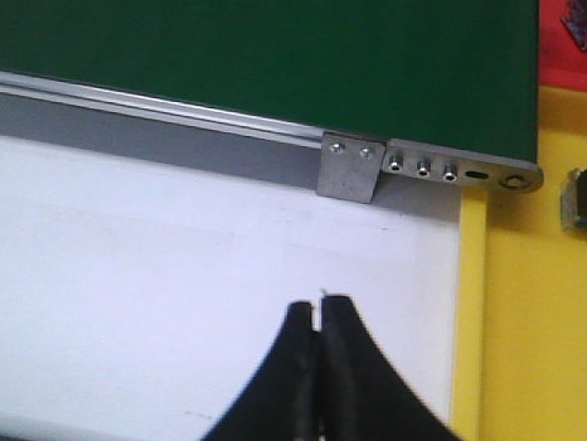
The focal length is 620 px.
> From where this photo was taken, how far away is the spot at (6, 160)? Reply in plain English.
The range from the camera to the spot at (6, 160) is 38.1 cm.
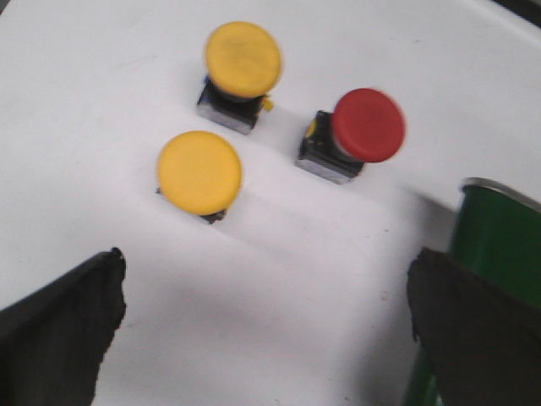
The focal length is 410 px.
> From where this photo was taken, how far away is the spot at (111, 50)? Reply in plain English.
The range from the camera to the spot at (111, 50) is 25.9 cm.
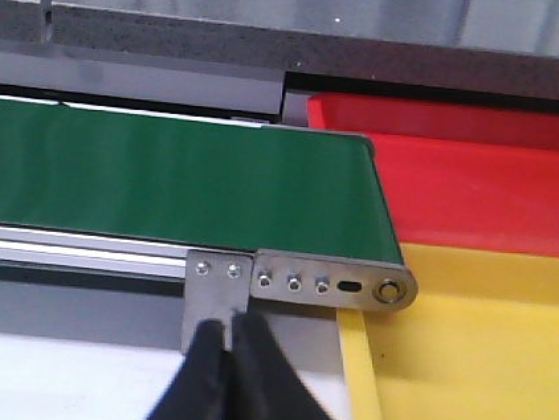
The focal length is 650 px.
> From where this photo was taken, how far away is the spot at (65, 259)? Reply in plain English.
The range from the camera to the spot at (65, 259) is 32.0 cm.
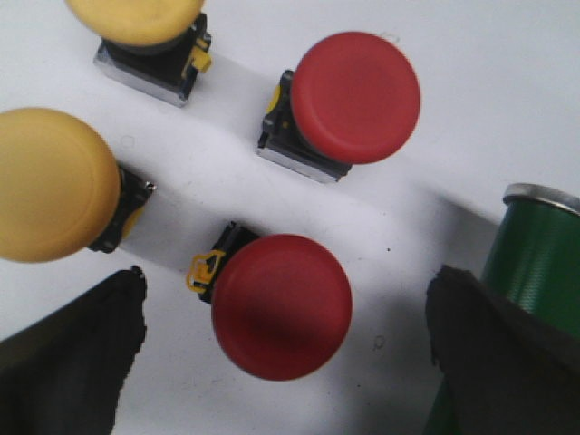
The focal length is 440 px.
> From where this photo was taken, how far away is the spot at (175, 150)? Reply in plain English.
The range from the camera to the spot at (175, 150) is 18.9 cm.
